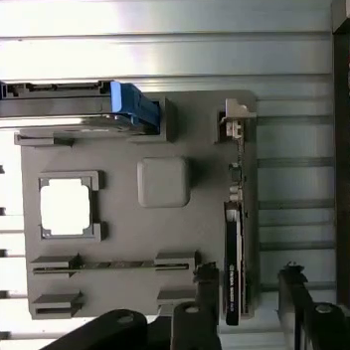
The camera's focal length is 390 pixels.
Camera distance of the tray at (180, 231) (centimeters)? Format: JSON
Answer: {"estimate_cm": 37.2}
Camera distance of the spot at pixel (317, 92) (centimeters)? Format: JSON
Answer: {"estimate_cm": 35.4}
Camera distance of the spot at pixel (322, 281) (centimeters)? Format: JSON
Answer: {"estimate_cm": 36.3}
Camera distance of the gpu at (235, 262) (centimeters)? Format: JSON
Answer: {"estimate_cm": 29.2}
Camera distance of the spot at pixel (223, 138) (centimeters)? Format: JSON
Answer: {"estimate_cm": 33.5}
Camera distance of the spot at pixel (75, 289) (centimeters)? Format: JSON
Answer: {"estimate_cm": 38.5}
